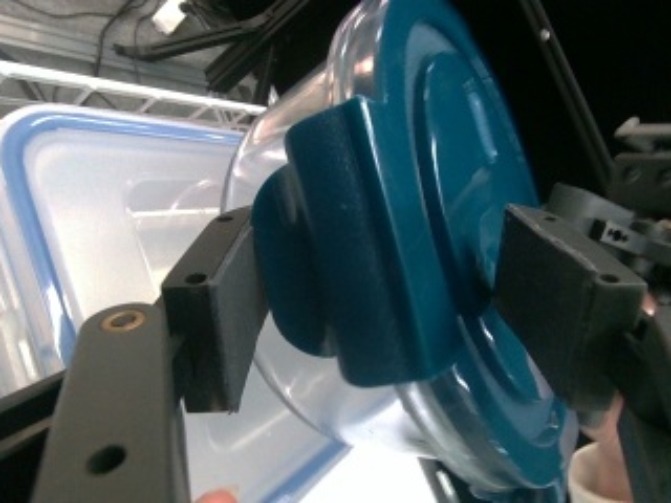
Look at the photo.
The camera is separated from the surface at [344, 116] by 8.8cm.
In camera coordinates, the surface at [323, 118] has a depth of 8.9cm.
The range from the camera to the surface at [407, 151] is 10.0cm.
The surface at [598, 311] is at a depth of 7.7cm.
